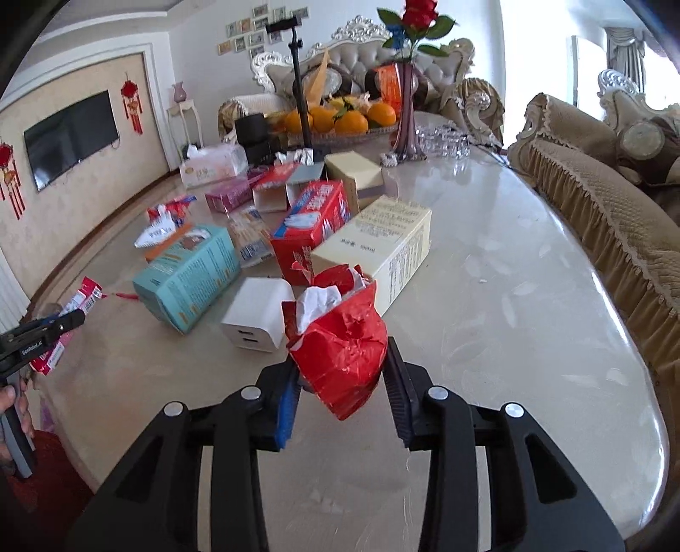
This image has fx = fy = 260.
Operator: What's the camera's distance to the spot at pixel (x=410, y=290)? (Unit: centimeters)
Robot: Looks like 19.5 cm.
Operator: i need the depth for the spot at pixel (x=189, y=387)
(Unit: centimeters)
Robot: Depth: 14.3 cm.
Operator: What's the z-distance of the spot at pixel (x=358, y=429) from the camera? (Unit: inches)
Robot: About 4.7 in.
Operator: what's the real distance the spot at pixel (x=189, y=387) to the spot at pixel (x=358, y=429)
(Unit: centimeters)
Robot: I get 11.4 cm.
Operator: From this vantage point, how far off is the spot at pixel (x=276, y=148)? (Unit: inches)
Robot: Its depth is about 22.0 in.
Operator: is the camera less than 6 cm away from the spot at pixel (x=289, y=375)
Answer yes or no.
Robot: No
